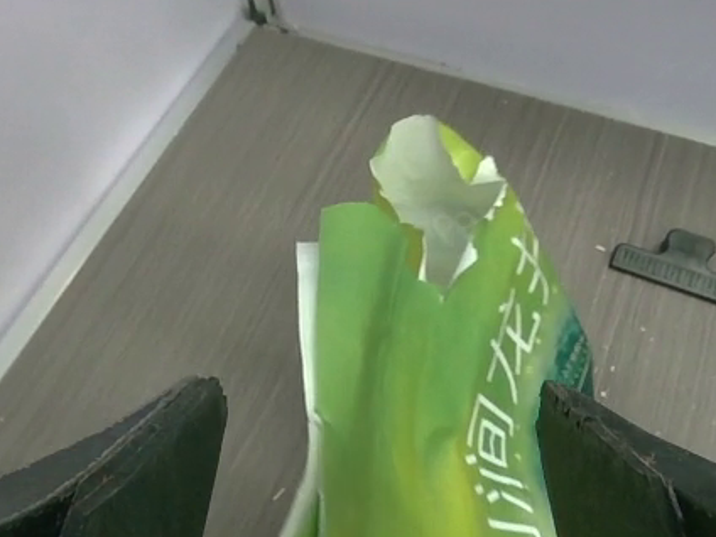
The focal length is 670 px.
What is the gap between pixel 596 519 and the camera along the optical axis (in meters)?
0.102

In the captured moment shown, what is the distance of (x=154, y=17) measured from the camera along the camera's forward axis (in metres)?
0.609

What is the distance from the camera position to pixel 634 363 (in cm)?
46.6

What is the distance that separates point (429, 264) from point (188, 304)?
31.7 centimetres

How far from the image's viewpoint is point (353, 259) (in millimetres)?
209

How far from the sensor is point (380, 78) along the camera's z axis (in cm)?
63.7

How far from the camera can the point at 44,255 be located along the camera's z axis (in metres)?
0.573

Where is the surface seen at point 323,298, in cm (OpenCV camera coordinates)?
(-1.0, 0.9, 20.2)

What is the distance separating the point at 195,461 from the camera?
12.5cm

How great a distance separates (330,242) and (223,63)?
525 millimetres

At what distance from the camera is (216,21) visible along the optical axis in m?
0.692

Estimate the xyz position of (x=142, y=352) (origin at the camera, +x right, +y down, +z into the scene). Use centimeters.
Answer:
(-16.4, 6.5, 51.3)

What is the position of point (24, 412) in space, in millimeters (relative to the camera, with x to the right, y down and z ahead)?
(-248, 108, 497)

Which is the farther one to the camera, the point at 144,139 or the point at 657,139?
the point at 144,139

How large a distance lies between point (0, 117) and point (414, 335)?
1.338 feet

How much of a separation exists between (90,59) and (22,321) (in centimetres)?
21.9

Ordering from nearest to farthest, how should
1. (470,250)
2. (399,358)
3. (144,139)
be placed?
(399,358) < (470,250) < (144,139)

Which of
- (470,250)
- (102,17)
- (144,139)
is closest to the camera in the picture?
(470,250)

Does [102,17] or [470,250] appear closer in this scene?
[470,250]

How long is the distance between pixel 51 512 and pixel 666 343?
47.6 cm

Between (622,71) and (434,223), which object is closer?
(434,223)

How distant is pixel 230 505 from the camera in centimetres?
44.5

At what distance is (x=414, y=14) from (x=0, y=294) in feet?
1.464
